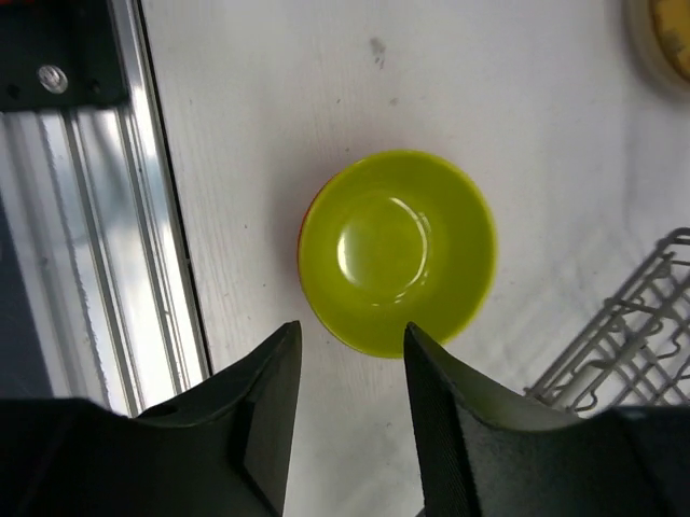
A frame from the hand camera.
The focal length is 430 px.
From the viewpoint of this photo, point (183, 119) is 25.8cm away.
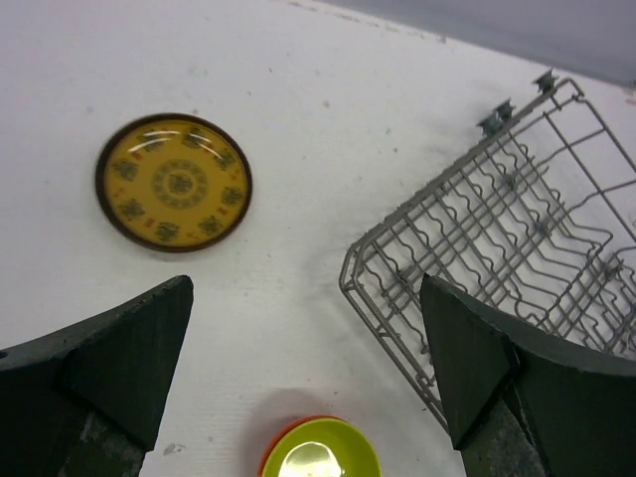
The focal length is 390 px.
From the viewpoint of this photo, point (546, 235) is 55.6cm away.
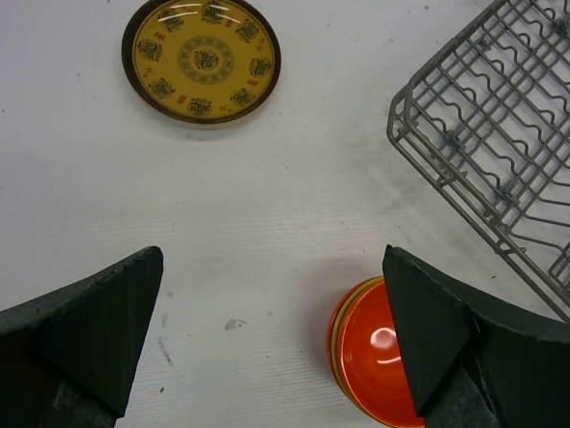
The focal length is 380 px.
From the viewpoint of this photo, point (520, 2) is 46.1cm away.
